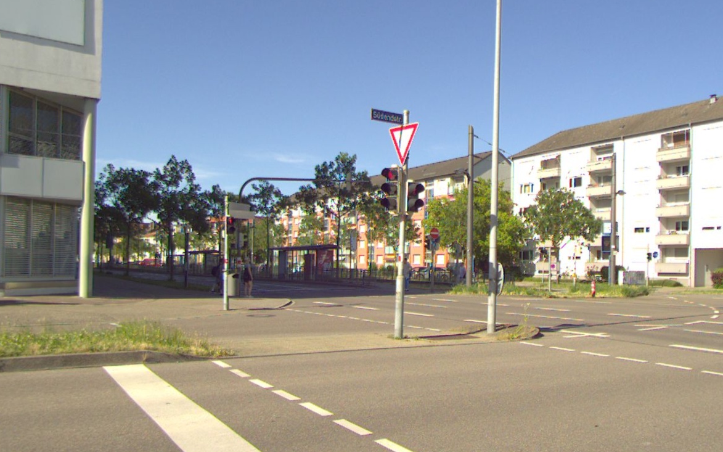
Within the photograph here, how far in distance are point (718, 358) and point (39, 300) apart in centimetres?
1737

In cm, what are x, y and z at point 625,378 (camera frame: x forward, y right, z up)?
(767, 341, -189)

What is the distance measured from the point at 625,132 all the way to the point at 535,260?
17.2 meters

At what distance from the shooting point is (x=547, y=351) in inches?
386

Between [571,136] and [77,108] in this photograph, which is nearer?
[77,108]

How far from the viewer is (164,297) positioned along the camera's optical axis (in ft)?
71.1

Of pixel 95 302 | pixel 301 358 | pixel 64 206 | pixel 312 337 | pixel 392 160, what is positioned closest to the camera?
pixel 301 358

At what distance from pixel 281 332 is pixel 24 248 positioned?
46.9 feet

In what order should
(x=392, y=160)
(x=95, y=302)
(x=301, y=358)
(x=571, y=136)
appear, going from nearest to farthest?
(x=301, y=358)
(x=392, y=160)
(x=95, y=302)
(x=571, y=136)

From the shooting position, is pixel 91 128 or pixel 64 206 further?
pixel 64 206

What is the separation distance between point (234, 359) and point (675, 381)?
226 inches

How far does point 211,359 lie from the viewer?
27.2 feet

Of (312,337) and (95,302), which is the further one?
(95,302)

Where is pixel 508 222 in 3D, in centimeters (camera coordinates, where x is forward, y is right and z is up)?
(6999, 1697, 38)

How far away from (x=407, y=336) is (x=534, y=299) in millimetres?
14181

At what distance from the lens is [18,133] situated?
833 inches

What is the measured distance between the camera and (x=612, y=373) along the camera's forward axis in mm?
7832

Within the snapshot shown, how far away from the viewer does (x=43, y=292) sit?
20570 millimetres

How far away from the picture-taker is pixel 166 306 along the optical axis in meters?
18.3

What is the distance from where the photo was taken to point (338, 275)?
41917 millimetres

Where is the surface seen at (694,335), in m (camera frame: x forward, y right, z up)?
(12.12, 6.78, -2.15)

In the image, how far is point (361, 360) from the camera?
28.0ft

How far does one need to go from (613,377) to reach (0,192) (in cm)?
2010
